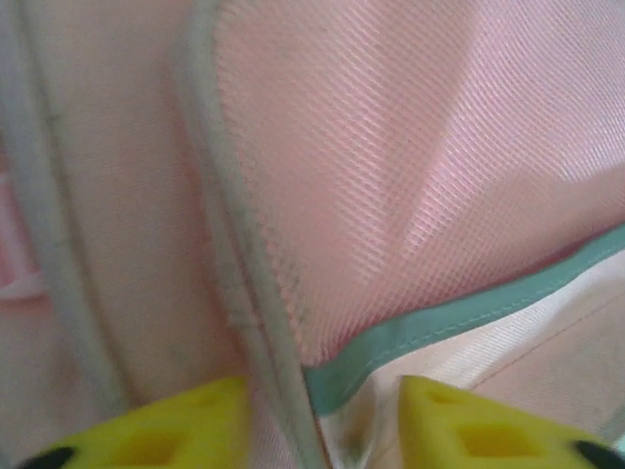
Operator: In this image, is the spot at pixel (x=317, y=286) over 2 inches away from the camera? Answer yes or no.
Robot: Yes.
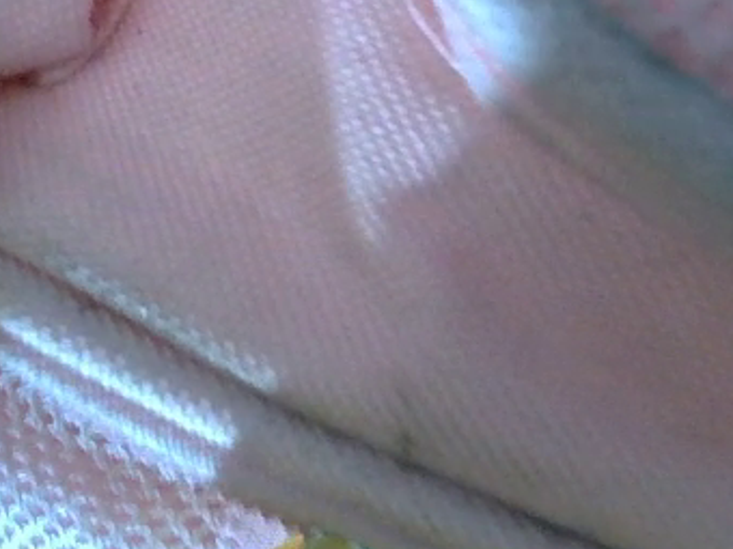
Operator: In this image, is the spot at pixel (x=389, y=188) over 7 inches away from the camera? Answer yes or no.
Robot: No.
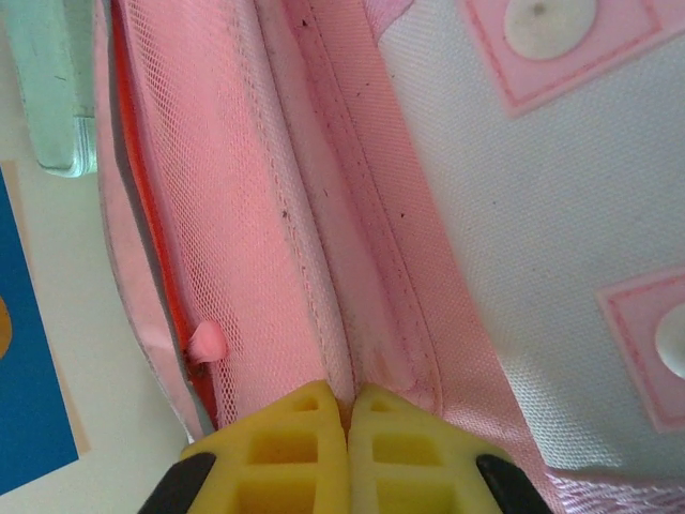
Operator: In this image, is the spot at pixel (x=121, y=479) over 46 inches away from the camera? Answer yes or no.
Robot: No.
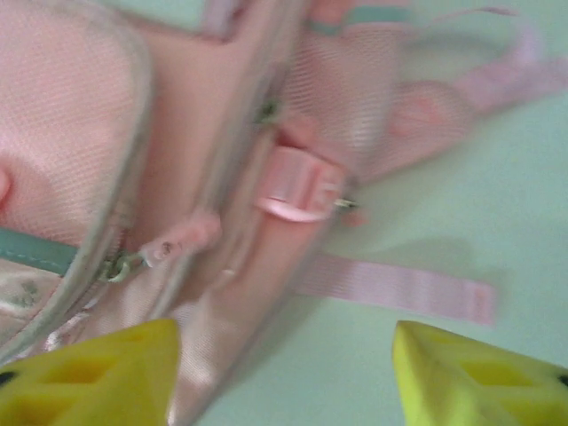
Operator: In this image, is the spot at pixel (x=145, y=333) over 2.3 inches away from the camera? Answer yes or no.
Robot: Yes.
